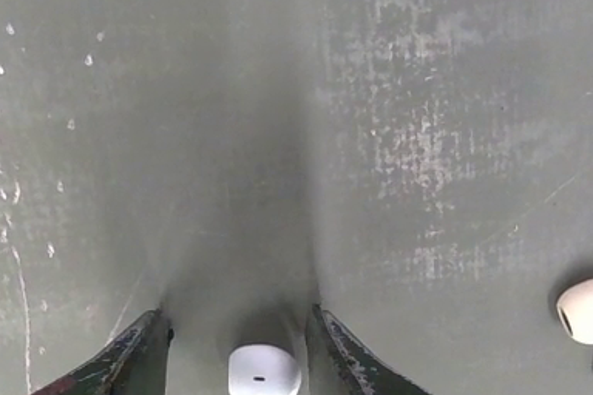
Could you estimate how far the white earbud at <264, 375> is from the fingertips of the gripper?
About 15 millimetres from the white earbud at <264, 375>.

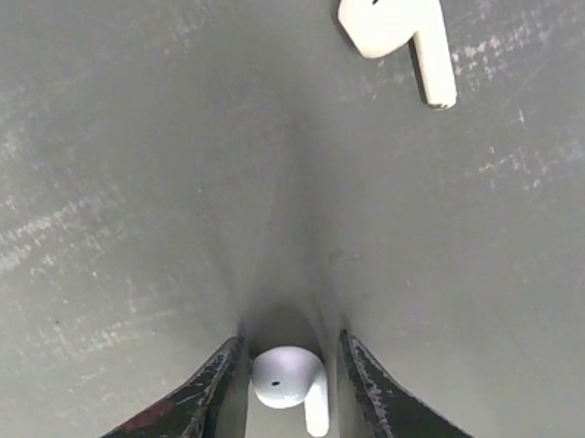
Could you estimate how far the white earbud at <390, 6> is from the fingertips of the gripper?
About 84 millimetres from the white earbud at <390, 6>.

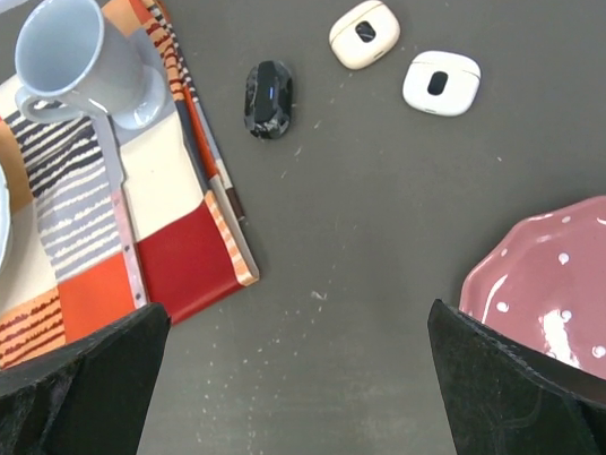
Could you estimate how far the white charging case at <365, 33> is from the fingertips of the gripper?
About 278 millimetres from the white charging case at <365, 33>.

